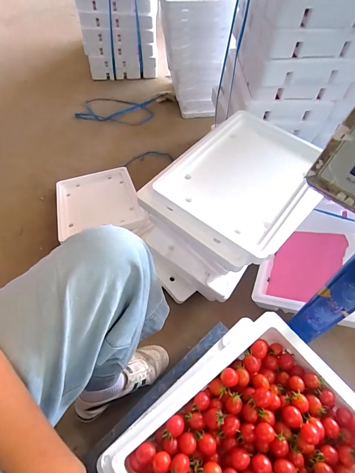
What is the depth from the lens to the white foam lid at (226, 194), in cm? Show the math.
Edges: (198, 147), (304, 218)
True size across the line of sight ≈ 28.4 cm
Apparent size = √((304 - 198)² + (218 - 147)²) = 128 px
Focal length ≈ 290 px
Distance = focal length · true size / apparent size = 290 · 28.4 / 128 = 64.3 cm
